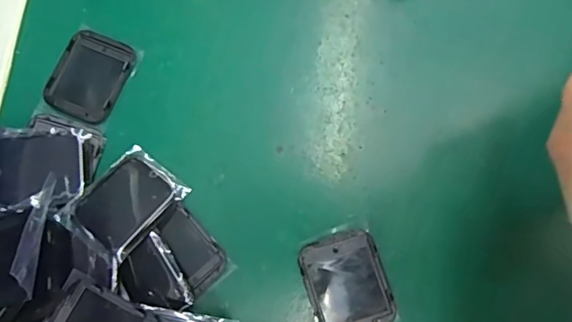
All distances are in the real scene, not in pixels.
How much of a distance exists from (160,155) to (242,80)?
51mm

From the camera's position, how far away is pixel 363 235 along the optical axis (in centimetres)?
20.1

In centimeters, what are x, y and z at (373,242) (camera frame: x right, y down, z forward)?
(3.7, 3.5, 20.0)

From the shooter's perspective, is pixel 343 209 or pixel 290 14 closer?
pixel 343 209

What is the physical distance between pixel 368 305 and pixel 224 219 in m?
0.069

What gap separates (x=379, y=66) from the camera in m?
0.218

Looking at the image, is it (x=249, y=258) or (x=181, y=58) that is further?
(x=181, y=58)

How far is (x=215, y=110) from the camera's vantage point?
217 millimetres

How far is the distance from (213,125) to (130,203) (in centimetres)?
4.9

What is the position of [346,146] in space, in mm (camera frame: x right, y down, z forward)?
(27, -6, 210)

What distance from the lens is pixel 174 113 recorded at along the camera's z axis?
0.215 metres

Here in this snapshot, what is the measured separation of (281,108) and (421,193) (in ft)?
0.238

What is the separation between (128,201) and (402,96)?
0.422 feet

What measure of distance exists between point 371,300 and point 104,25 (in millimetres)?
175

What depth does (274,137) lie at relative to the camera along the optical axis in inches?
8.37

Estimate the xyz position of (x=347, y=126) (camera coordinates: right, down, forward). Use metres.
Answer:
(0.028, -0.016, 0.212)

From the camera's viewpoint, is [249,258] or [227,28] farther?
[227,28]

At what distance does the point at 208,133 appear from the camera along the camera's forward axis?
214 millimetres

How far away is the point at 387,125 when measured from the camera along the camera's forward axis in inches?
8.33

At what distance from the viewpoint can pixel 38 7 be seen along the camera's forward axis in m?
0.229

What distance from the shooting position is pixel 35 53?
224mm
